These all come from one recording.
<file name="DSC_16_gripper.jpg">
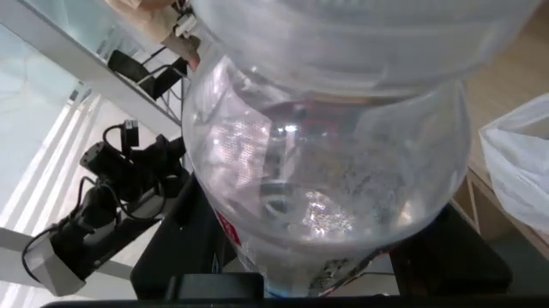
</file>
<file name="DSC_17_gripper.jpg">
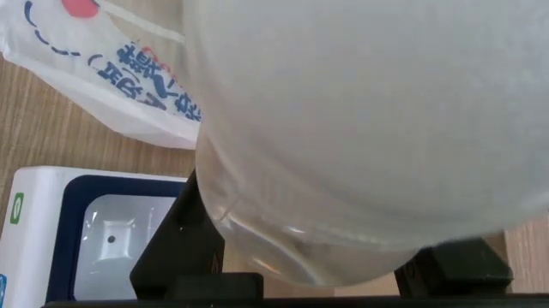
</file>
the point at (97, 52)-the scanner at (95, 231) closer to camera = scanner at (95, 231)
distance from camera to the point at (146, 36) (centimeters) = 25.8
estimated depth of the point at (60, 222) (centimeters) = 14.6
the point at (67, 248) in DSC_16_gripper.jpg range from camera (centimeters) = 51.8
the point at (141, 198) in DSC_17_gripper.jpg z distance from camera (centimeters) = 17.6
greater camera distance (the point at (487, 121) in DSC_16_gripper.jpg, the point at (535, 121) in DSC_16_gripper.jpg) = point at (487, 121) in DSC_16_gripper.jpg
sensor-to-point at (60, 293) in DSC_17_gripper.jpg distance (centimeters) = 14.3
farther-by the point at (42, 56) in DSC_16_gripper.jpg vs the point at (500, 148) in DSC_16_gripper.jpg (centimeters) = 129.5
